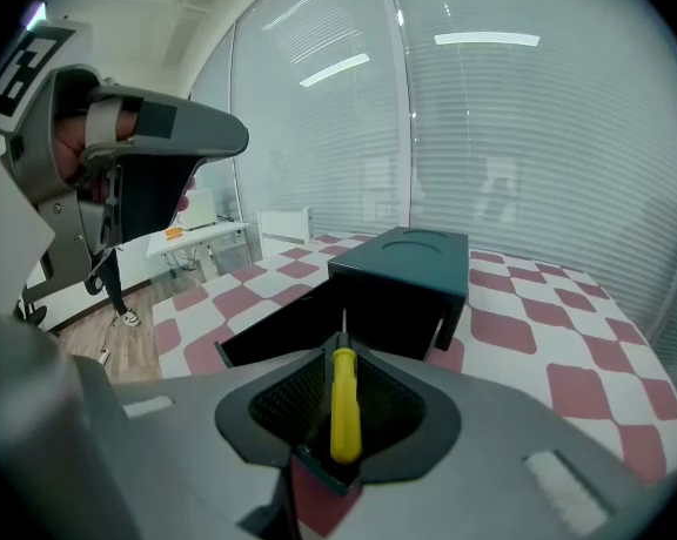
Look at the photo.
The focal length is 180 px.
1. Camera-to-pixel (413, 116) range in centimeters? Reply in plain English.
I'd estimate 37.1 cm.
2. Hey, which is nearer the camera, pixel (260, 284) or the dark teal box seen at (402, 265)? Reply in plain English.
The dark teal box seen at (402, 265) is closer to the camera.
3. How far apart, point to point, are the dark teal box seen at (402, 265) and pixel (315, 119) in centimeters? Reply in plain English.
Looks like 67.5 cm.
4. From where this photo was taken, how far away is pixel (437, 168) in centimeters? Reply in plain English.
Approximately 39.9 cm.
5. Which sits closer to the camera, pixel (265, 133) or pixel (324, 119), in this frame? Reply in plain English.
The nearer one is pixel (324, 119).
